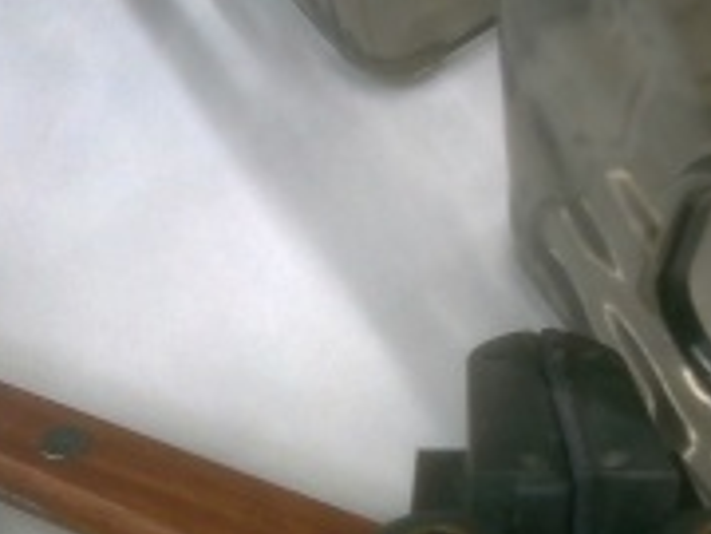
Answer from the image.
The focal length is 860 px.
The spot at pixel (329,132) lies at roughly 0.144 m from the camera.
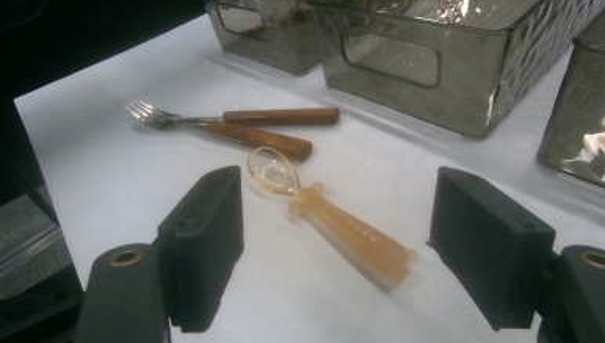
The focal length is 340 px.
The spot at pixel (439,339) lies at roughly 0.150 m from the camera.
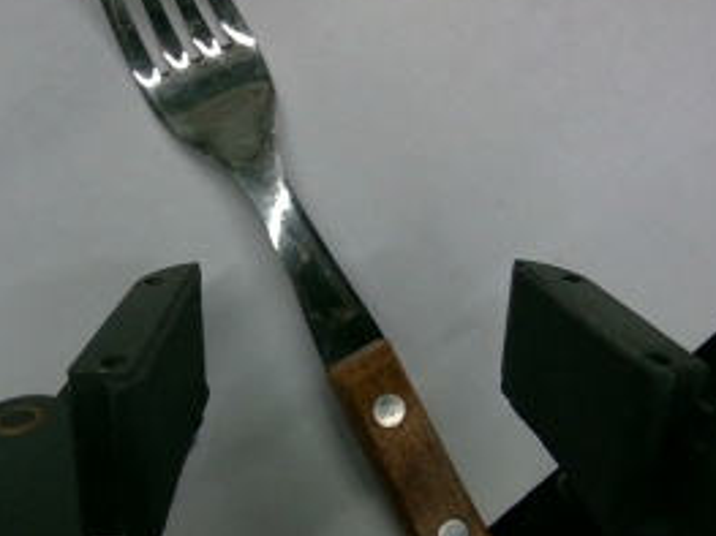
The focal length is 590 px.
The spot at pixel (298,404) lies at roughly 0.116 m from the camera.
